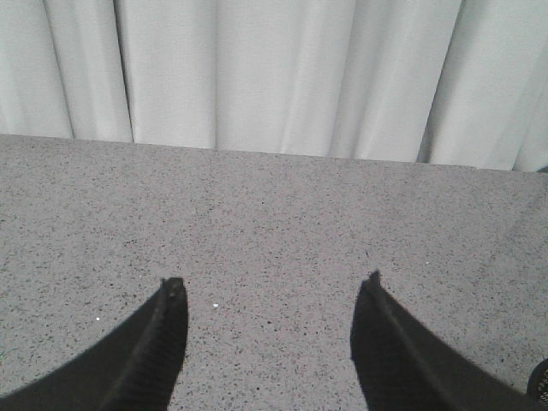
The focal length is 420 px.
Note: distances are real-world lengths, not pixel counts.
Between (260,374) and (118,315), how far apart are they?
125 mm

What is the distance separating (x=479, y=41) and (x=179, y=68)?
14.63 inches

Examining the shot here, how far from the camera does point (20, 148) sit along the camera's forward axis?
0.507 metres

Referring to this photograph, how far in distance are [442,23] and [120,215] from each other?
42.7 cm

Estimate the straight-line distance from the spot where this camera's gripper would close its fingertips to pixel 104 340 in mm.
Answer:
48

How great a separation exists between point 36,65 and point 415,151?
1.645 feet

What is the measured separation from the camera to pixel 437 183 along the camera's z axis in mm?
577

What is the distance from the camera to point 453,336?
37.8 cm

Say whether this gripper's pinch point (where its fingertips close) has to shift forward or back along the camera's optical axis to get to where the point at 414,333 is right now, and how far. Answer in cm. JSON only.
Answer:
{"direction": "back", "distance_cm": 3.0}

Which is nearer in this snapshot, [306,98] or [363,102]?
[306,98]

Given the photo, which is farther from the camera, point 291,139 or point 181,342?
point 291,139

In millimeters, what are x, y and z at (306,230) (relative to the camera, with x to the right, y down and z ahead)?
(36, 46, 462)

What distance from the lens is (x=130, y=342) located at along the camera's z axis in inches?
3.11

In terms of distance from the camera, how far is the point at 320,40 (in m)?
0.487

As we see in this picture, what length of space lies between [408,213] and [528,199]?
19.4cm

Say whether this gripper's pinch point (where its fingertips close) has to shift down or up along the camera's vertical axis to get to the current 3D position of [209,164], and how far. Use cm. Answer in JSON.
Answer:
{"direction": "up", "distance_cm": 6.3}

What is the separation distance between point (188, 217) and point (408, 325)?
38.3 centimetres

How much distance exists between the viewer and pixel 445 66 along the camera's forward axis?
572 millimetres

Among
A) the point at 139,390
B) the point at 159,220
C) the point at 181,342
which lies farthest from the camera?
the point at 159,220

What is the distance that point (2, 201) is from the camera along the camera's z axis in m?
0.432

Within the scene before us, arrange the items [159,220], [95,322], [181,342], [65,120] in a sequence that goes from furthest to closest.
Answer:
[65,120] > [159,220] > [95,322] > [181,342]

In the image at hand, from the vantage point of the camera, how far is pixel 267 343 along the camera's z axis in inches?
13.58

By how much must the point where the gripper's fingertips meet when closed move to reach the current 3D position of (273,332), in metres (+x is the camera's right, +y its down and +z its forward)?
(0.000, 0.088, 0.238)

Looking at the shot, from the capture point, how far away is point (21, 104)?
0.509 meters

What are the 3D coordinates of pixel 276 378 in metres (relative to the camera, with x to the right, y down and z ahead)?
(0.002, 0.144, 0.322)

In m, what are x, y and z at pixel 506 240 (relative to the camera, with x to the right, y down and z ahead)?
(0.272, 0.061, 0.500)

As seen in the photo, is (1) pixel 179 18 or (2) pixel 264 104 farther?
(2) pixel 264 104
